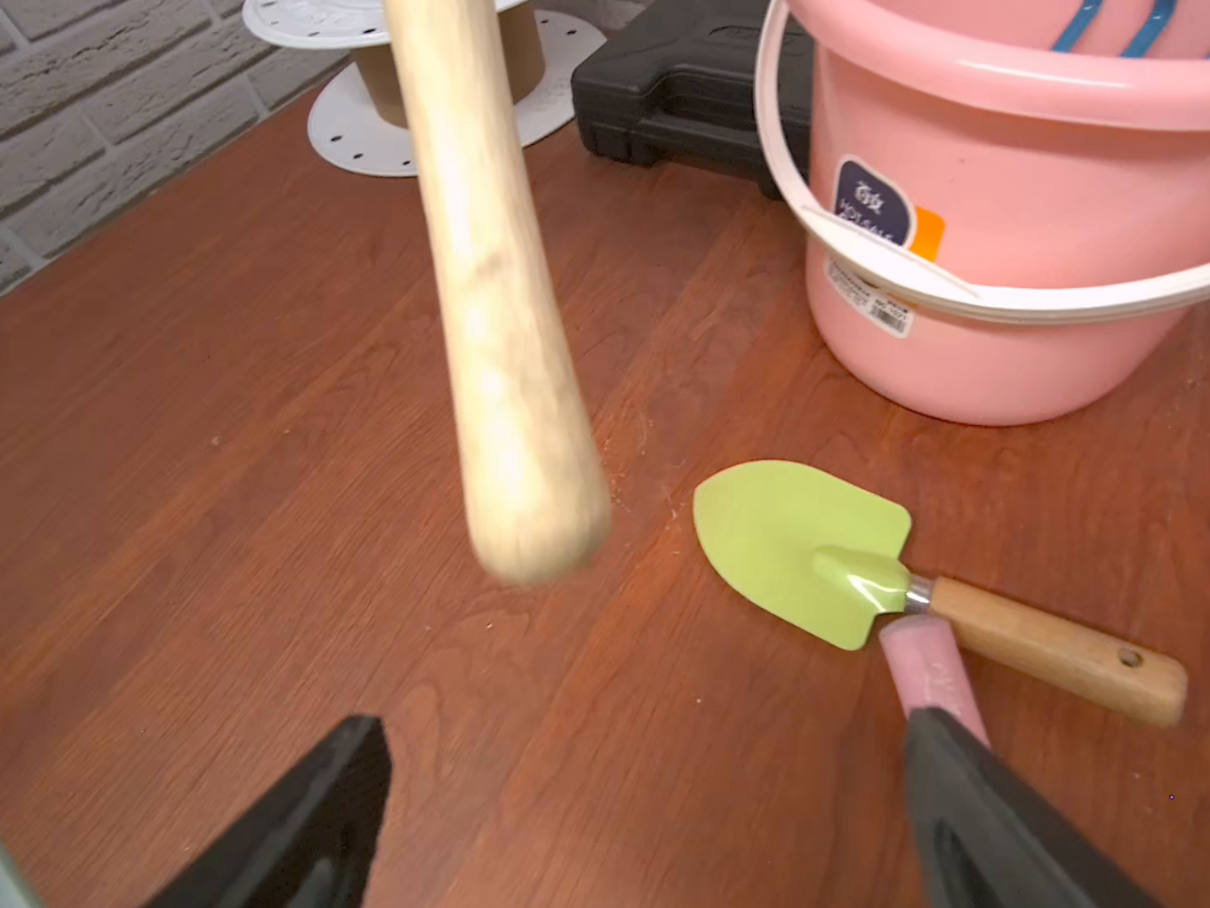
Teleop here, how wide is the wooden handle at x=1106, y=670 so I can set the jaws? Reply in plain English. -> Roughly 2.3cm.
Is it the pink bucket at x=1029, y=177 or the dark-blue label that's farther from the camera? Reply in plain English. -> It's the dark-blue label.
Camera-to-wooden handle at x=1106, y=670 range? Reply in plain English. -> Looks like 20.9cm.
